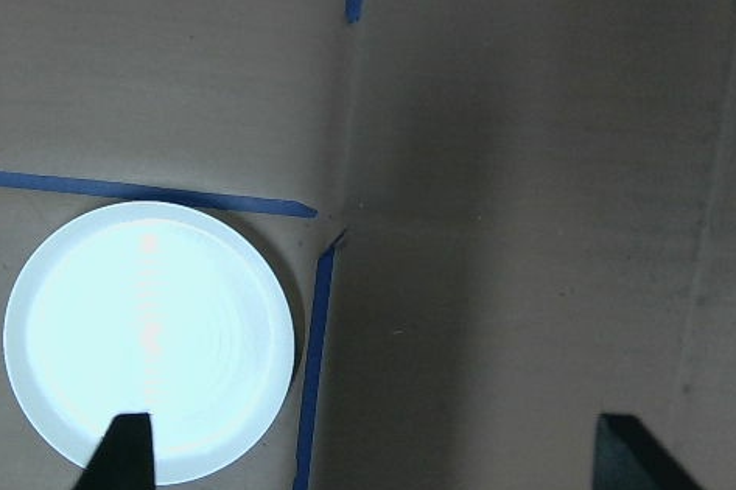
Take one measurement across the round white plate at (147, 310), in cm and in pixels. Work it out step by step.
Physical size ≈ 18.1 cm
Edges: (9, 308), (291, 373)
Apparent size = √((291 − 9)² + (373 − 308)²) = 289 px
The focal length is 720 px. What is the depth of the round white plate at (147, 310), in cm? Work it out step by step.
Distance = focal length × physical size ÷ apparent size = 720 × 18.1 ÷ 289 = 45.1 cm
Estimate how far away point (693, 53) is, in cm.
44.0
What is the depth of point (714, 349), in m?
0.46
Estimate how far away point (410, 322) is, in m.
0.46
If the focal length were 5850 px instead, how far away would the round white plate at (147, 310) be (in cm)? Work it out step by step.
Distance = focal length × physical size ÷ apparent size = 5850 × 18.1 ÷ 289 = 366.4 cm
